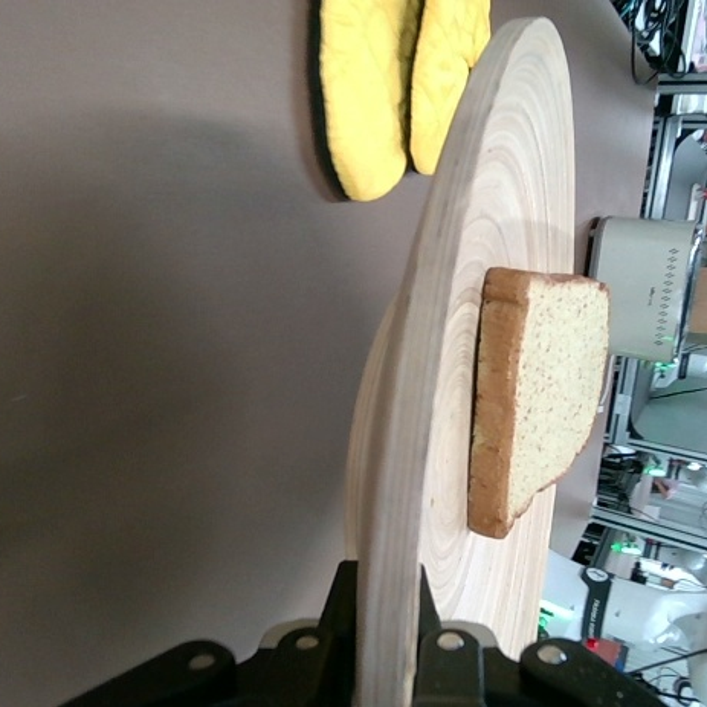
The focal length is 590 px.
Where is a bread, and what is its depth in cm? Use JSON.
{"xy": [544, 321], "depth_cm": 23.1}
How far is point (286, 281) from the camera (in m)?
0.347
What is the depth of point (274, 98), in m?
0.311
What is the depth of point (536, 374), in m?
0.234
